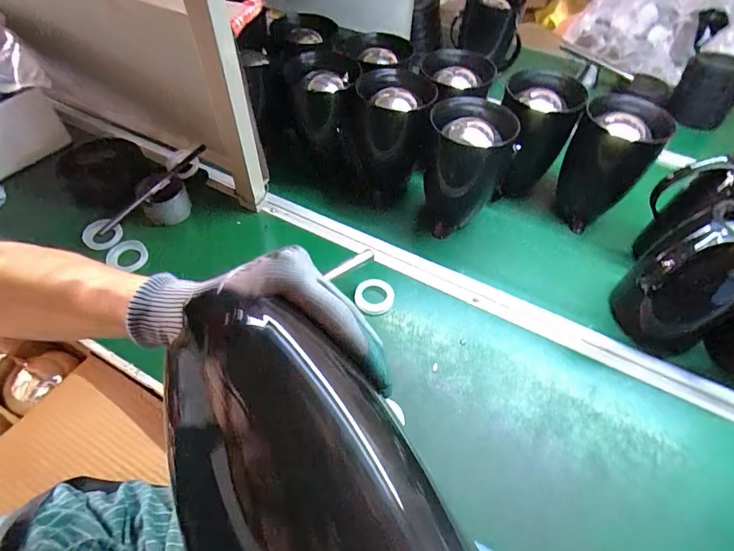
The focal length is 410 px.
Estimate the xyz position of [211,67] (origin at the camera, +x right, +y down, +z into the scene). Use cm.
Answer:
(-20.2, -26.9, 53.7)

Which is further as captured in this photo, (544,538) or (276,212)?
(276,212)

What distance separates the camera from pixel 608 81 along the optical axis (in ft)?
3.498

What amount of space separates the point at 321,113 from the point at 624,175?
0.513 meters

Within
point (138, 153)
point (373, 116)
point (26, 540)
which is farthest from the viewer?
point (138, 153)

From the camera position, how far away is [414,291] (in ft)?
2.130

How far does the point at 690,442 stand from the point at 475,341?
284 mm

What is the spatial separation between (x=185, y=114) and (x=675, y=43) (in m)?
1.623

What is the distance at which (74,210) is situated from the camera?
732 mm

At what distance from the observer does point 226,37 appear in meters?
0.464

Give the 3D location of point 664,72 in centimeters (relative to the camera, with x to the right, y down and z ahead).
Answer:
(105.8, -72.2, 147.5)

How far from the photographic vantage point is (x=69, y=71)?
0.817 meters

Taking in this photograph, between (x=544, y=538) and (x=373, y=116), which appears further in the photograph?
(x=373, y=116)

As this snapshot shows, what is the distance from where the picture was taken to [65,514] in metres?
0.368

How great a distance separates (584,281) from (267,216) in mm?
542

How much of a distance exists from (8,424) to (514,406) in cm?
68.6

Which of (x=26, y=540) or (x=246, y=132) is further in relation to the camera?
(x=246, y=132)

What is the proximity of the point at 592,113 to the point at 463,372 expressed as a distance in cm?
47.1

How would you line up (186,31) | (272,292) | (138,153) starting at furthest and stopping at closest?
1. (138,153)
2. (186,31)
3. (272,292)

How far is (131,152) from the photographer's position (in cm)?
76.5

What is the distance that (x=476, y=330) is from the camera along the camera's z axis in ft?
1.986

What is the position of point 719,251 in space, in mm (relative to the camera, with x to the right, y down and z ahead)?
(422, -28, 496)

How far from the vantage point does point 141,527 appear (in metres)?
0.380
